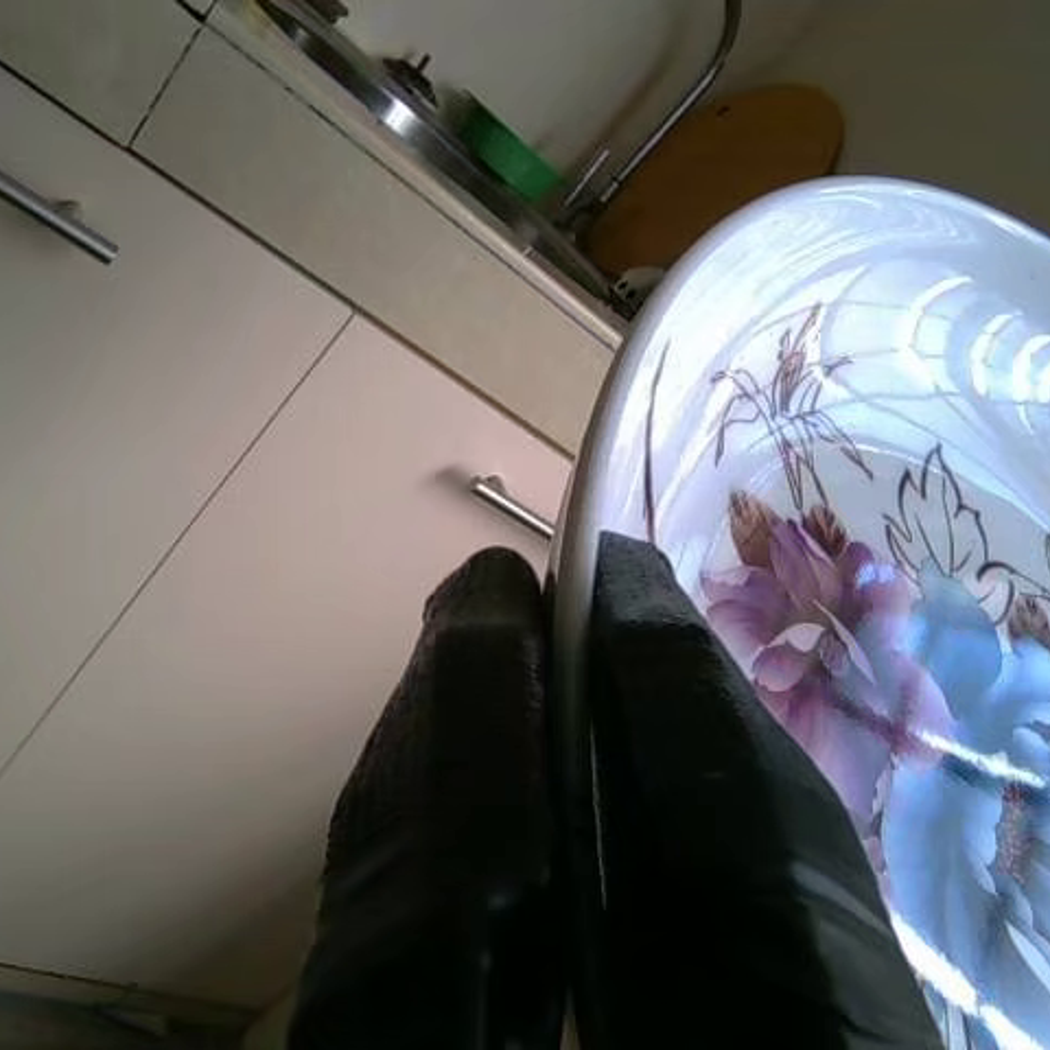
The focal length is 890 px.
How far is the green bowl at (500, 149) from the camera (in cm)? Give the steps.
Physical size ≈ 11.4 cm
Edges: (465, 118), (547, 191)
Apparent size = √((547 - 465)² + (191 - 118)²) = 110 px
Distance = focal length × physical size / apparent size = 890 × 11.4 / 110 = 92.2 cm
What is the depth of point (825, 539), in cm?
14.5
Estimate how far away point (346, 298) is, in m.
0.497
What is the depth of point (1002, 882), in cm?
13.3
